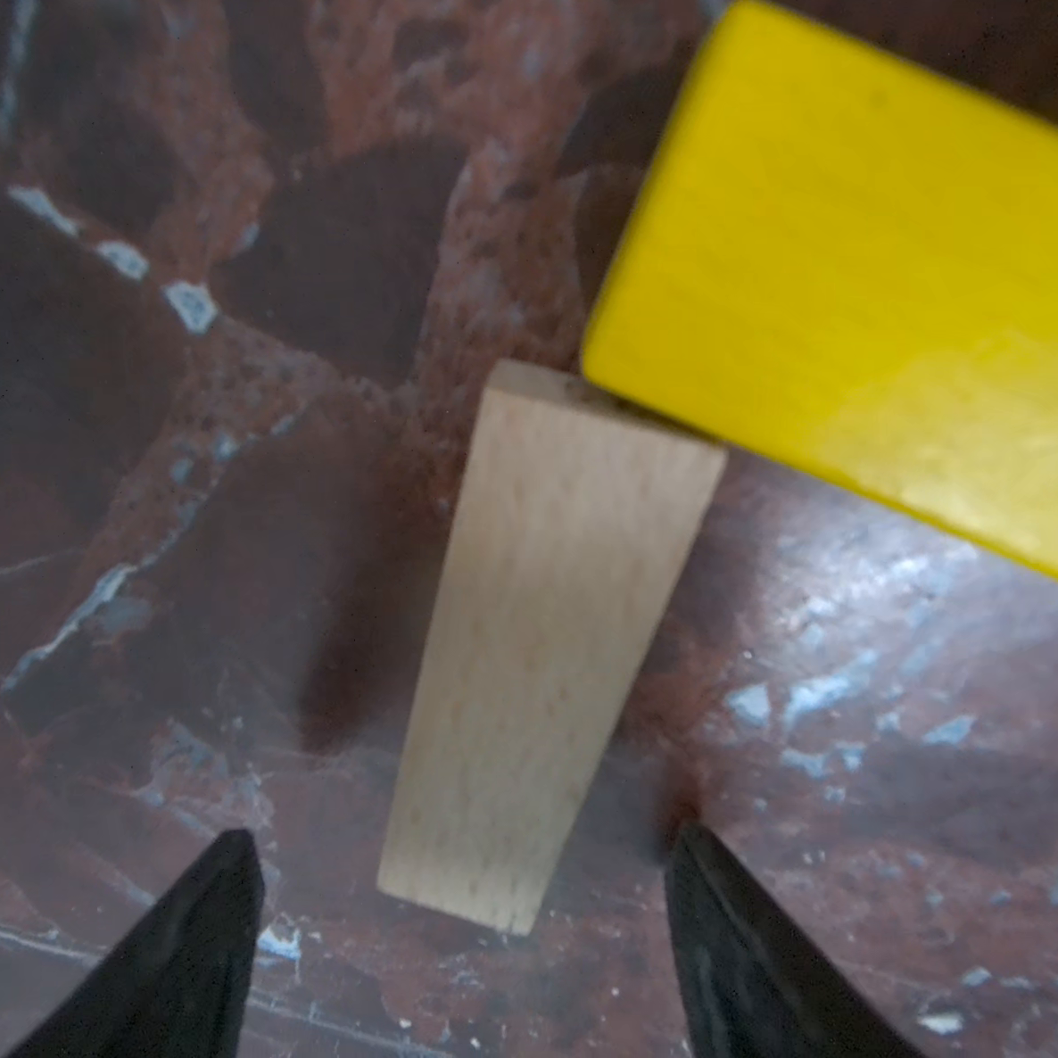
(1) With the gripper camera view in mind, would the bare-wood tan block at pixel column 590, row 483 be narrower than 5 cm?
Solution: yep
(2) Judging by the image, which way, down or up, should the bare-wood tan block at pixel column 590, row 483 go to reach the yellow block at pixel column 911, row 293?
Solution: up
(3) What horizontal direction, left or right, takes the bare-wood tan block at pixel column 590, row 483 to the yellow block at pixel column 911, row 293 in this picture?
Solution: right
